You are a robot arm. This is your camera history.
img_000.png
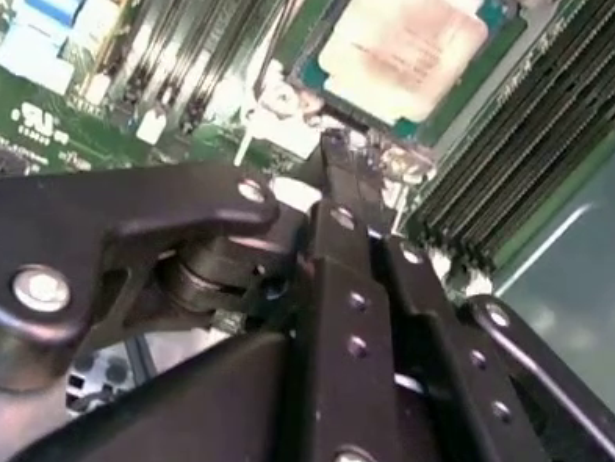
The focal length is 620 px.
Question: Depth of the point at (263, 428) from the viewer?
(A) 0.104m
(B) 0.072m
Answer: (B)

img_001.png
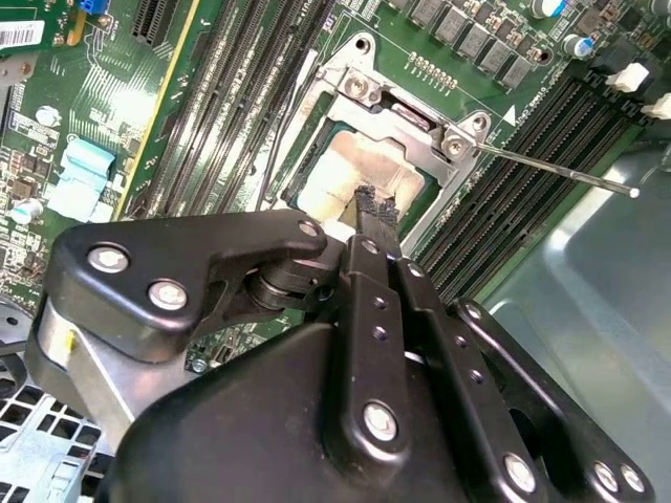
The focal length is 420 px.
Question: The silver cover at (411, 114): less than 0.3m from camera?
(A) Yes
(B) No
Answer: (A)

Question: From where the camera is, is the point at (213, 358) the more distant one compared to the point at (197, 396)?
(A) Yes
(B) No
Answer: (A)

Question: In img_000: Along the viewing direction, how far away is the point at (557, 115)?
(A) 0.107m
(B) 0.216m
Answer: (B)

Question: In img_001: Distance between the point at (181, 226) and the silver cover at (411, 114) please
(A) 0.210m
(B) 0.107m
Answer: (B)

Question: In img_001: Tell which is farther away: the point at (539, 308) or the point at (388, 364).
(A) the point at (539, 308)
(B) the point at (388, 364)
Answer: (A)

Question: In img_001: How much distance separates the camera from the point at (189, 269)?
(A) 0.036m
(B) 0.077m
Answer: (B)

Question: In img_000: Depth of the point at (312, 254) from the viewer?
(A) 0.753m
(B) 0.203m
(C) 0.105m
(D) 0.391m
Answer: (C)

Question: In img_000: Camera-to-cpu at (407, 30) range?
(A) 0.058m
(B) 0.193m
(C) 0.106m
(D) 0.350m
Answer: (B)

